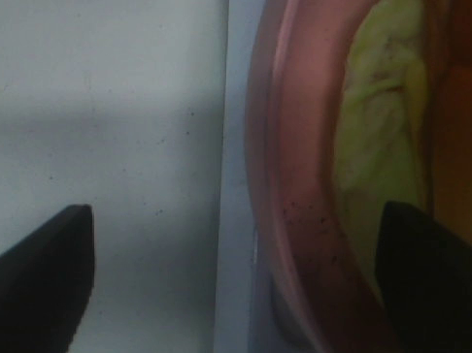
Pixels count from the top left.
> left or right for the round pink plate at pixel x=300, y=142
Right
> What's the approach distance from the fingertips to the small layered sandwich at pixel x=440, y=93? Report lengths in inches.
1.7 in
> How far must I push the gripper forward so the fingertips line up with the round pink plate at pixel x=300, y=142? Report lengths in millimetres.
36 mm
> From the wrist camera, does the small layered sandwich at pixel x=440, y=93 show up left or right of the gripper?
Right
